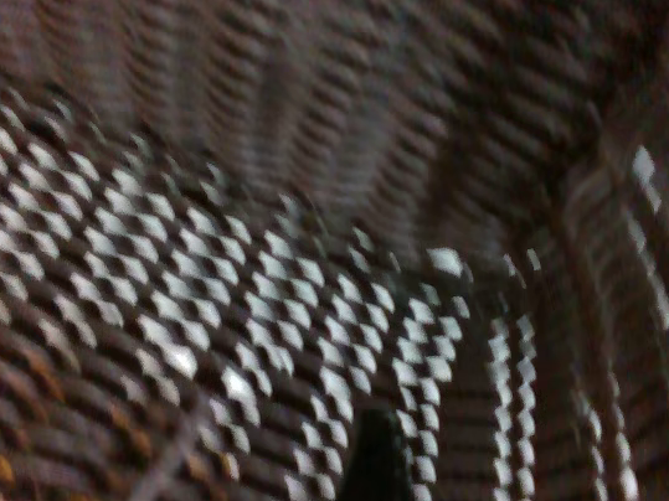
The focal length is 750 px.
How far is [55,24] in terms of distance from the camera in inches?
8.06

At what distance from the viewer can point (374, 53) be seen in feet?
0.602

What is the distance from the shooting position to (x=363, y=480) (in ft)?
0.330

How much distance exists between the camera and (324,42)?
0.607ft

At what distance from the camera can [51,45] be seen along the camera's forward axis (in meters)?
0.210

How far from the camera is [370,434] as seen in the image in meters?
0.114

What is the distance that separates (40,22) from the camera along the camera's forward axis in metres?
0.206
